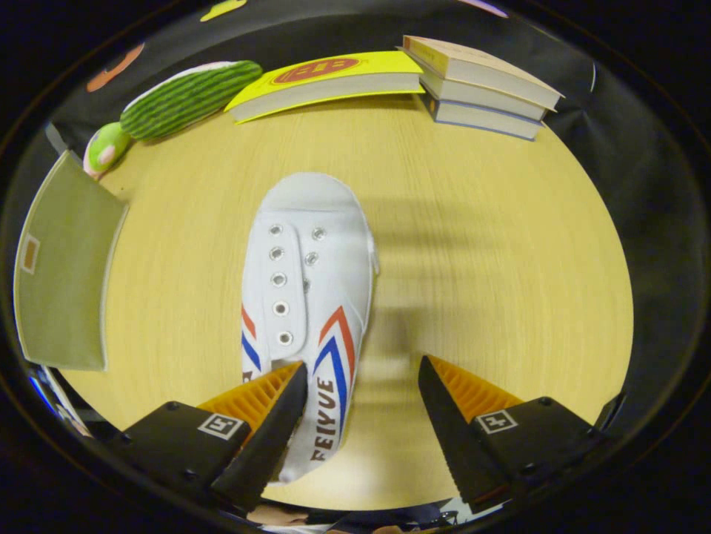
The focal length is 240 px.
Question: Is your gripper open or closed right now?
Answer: The gripper is open.

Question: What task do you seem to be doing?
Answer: Apparently reaching to grasp a shoe.

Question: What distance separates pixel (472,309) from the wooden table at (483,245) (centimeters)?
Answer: 6.6 centimetres.

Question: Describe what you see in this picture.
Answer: A white shoe with red and blue stripes lies on a light wooden table between two gripper fingers, with books, a green striped plush-like item and a greenish fabric box around the table's edges.

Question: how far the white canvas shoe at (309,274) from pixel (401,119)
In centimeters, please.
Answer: 27.0 centimetres.

